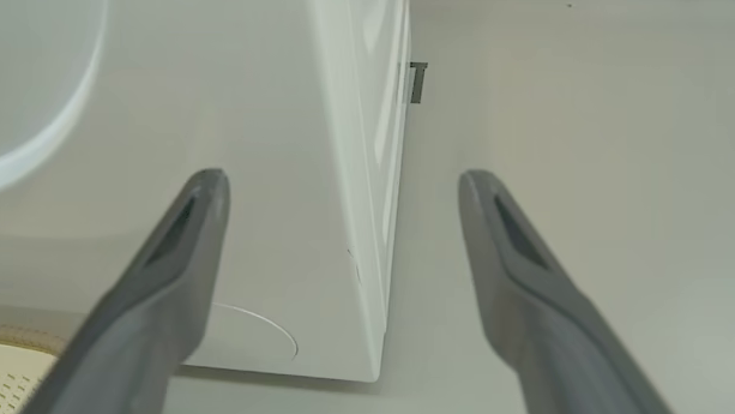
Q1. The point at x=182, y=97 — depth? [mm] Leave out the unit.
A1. 248

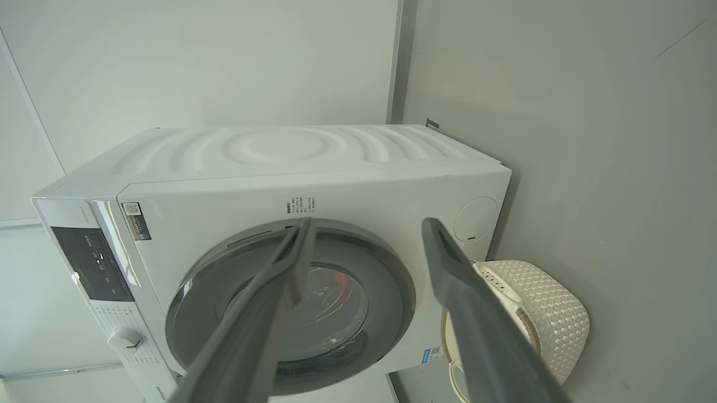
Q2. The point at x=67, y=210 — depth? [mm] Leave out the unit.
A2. 353

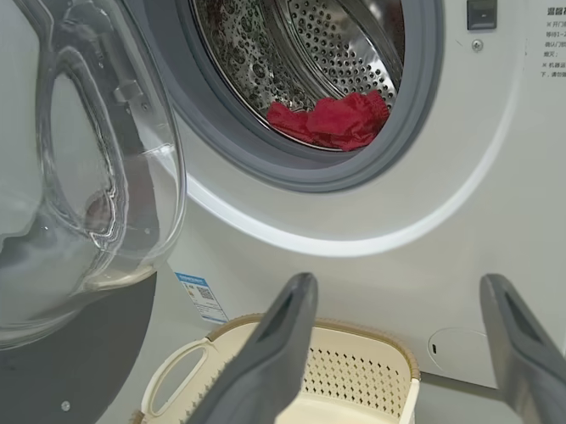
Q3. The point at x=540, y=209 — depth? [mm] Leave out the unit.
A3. 320

